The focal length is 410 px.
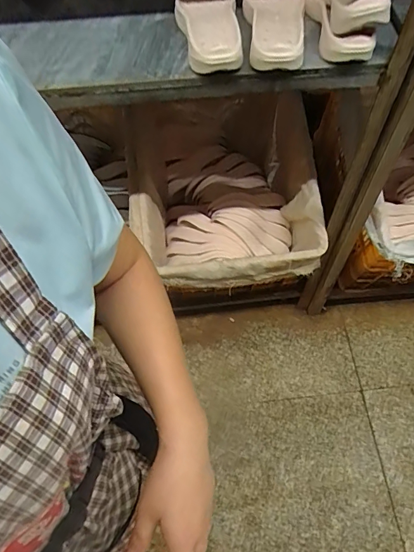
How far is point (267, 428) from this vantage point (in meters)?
1.311

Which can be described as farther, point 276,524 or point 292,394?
point 292,394

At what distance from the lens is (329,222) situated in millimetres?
1134

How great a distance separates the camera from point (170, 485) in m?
0.354

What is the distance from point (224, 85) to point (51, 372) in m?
0.590

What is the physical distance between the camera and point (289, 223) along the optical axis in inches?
52.20

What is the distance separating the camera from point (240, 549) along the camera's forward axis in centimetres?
113.3

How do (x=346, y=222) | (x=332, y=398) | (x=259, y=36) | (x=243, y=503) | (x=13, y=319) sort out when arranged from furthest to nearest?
(x=332, y=398) → (x=243, y=503) → (x=346, y=222) → (x=259, y=36) → (x=13, y=319)

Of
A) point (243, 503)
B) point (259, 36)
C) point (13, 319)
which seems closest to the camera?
point (13, 319)

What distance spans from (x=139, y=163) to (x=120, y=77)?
489 mm

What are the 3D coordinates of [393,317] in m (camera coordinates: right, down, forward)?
(0.678, 0.151, 1.468)

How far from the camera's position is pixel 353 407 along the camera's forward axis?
132.7 cm

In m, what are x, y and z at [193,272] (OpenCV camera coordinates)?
(-0.032, -0.006, 1.054)

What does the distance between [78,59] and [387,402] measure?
128.2 centimetres

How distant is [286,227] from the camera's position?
134.1 centimetres

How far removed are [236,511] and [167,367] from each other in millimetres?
1022

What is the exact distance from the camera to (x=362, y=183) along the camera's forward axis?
3.120 ft

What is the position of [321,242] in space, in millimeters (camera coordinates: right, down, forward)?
(295, -84, 1054)

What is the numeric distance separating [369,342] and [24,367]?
1398mm

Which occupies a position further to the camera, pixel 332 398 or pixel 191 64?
pixel 332 398

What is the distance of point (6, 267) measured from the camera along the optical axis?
0.722 feet

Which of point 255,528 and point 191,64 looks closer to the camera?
point 191,64

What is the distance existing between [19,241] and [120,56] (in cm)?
58.6
